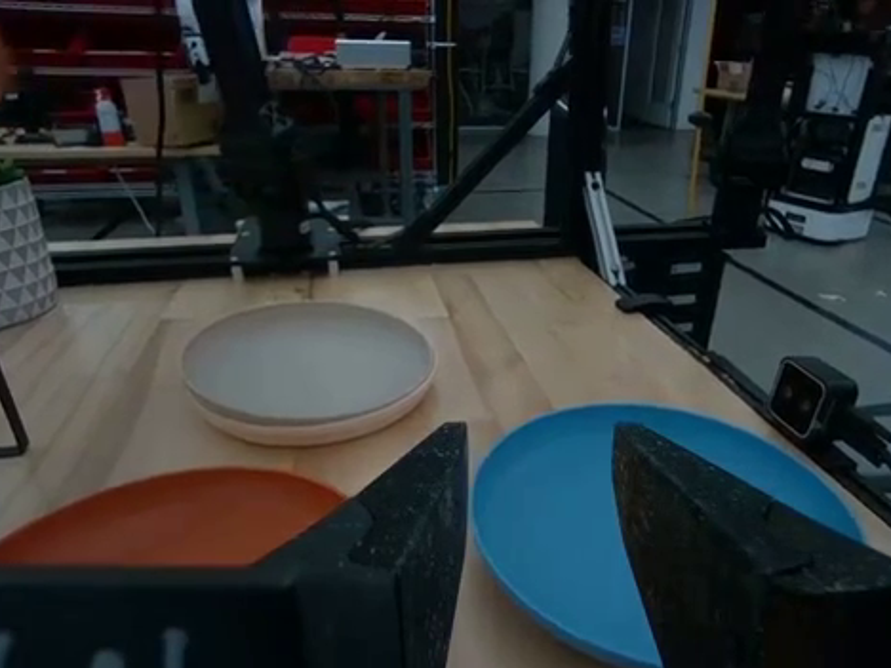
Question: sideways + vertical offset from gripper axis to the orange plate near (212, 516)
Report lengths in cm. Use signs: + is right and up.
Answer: [-16.3, -14.4]

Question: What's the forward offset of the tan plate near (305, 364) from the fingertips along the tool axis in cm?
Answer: 38.3

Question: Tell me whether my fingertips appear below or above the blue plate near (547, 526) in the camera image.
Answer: above

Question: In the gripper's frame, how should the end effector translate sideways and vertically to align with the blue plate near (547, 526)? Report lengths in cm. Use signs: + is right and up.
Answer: [1.9, -15.2]

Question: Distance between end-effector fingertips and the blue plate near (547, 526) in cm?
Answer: 24.3

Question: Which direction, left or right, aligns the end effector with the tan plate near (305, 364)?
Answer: left

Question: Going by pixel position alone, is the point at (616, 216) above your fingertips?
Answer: yes

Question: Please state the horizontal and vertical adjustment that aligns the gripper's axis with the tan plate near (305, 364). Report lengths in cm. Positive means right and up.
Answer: [-16.9, -13.3]

